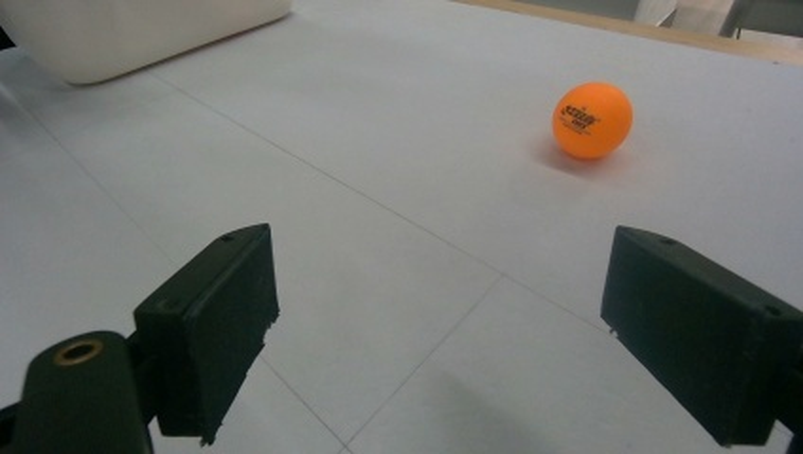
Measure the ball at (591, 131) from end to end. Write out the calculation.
True span: about 4.0 cm
Edge pixels: (591, 82), (591, 159)
Span in pixels = 159 - 82 = 77 px
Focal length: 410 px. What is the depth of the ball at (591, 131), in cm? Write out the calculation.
Depth = focal length * true span / span in pixels = 410 * 4.0 / 77 = 21.3 cm
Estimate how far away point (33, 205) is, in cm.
23.4
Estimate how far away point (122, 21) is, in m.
0.332
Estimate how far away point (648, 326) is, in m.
0.084
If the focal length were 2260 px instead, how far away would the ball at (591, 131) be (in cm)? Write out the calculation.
Depth = focal length * true span / span in pixels = 2260 * 4.0 / 77 = 117.4 cm
